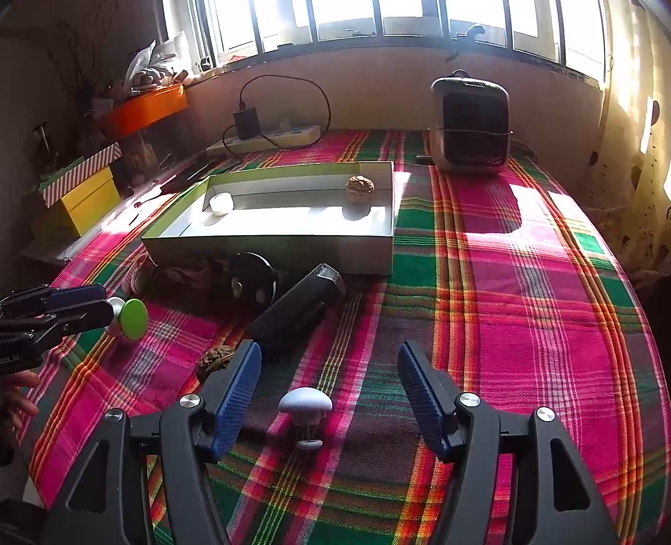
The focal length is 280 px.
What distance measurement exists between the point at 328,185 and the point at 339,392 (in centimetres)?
24.3

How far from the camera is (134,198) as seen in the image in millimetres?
473

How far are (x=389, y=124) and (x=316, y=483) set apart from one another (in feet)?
2.037

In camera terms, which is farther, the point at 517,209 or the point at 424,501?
the point at 517,209

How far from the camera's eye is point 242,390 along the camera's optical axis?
90 mm

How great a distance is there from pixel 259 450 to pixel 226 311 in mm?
108

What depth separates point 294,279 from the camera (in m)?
0.212

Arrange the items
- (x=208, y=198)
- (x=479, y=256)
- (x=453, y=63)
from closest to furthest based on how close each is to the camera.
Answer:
(x=479, y=256) → (x=208, y=198) → (x=453, y=63)

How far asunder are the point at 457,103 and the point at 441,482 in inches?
14.48

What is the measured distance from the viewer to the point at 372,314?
17.9cm

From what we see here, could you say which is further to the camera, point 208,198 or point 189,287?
point 208,198

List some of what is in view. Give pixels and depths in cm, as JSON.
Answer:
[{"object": "heater", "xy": [471, 124], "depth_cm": 28.3}, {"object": "black cylinder", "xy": [294, 310], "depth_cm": 15.8}, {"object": "box", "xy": [386, 253], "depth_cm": 19.3}, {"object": "black round disc", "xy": [250, 280], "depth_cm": 18.8}, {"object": "power strip", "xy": [278, 137], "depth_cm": 49.3}, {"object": "white mushroom-shaped knob", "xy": [305, 408], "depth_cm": 11.6}]

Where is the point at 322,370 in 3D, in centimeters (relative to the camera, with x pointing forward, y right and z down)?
(15.3, -0.7, 5.7)

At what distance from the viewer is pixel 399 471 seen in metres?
0.104

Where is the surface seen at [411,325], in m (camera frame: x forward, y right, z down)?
(0.168, 0.048, 0.034)

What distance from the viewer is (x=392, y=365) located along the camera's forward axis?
0.491 feet

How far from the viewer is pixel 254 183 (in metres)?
0.331

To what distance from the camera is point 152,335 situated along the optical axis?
18.1cm
